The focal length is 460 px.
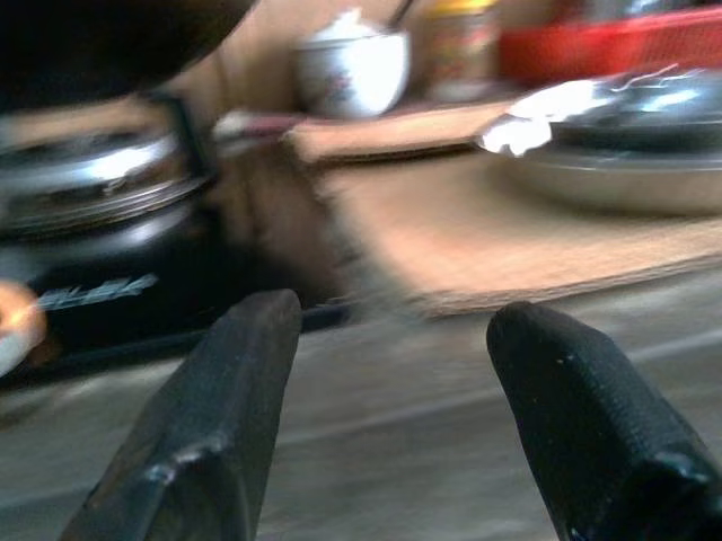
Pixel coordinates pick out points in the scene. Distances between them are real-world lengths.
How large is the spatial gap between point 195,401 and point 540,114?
285 millimetres

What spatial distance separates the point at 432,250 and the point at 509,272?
38mm

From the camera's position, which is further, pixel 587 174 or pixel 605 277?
pixel 587 174

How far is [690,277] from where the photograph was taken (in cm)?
17.1

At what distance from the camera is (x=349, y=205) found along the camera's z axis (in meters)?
0.27

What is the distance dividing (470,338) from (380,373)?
0.108ft

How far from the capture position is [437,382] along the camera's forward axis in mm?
143

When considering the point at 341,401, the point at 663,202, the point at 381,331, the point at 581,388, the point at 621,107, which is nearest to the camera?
the point at 581,388

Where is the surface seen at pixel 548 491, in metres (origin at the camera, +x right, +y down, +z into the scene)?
(0.030, 0.036, 0.076)

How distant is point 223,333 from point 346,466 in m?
0.09

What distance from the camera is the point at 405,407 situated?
0.14 metres

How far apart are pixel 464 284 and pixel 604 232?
0.08 meters

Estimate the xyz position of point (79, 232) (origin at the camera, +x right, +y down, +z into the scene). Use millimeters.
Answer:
(-183, -25, 296)

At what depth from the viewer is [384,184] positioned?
0.996 ft

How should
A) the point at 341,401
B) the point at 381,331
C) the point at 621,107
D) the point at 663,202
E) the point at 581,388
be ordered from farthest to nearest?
the point at 621,107
the point at 663,202
the point at 381,331
the point at 341,401
the point at 581,388

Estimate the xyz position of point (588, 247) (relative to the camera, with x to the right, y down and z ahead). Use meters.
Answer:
(0.092, -0.010, 0.189)

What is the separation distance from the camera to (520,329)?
0.290 feet

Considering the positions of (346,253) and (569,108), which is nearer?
(346,253)

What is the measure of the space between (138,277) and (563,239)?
19.7 cm

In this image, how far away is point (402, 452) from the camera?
15.0cm

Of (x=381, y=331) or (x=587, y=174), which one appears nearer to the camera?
(x=381, y=331)

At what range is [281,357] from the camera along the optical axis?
8.6 centimetres

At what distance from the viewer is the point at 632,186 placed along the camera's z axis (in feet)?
0.62
